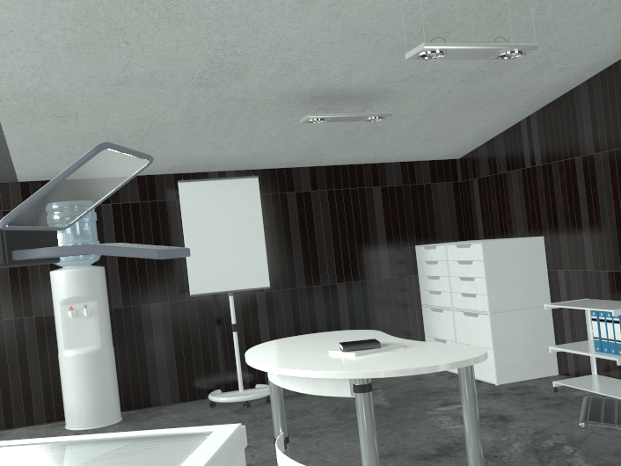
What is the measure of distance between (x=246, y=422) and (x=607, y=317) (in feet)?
8.85

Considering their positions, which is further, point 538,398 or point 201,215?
point 201,215

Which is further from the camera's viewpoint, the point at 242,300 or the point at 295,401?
the point at 242,300

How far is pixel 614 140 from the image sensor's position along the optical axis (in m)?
5.45

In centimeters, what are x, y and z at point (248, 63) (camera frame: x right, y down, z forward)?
(-36, -99, 461)

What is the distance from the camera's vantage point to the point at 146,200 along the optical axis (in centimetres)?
677

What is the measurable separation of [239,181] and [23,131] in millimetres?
1860

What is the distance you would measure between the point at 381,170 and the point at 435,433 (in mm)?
3098

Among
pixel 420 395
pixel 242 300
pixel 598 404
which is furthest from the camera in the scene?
pixel 242 300

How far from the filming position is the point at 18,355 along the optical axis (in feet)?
21.1

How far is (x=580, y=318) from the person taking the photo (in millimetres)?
6025

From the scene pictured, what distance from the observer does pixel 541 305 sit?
6.35m

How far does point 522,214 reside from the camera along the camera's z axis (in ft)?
21.9

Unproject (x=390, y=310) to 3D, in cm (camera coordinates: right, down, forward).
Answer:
(76, 74, 739)

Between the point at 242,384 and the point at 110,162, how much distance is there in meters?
5.38

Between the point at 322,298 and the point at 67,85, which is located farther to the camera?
the point at 322,298

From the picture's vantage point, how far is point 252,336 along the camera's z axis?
7.00 metres

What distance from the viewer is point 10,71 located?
432 cm

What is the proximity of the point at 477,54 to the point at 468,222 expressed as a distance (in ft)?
13.3

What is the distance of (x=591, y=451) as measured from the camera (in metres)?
4.23

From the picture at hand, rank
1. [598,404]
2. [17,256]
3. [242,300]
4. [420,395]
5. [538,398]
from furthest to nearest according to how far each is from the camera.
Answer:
[242,300]
[420,395]
[538,398]
[598,404]
[17,256]

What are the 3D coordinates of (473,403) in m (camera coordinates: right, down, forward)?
(0.73, 0.77, 3.46)

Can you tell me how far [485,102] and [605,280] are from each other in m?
1.62
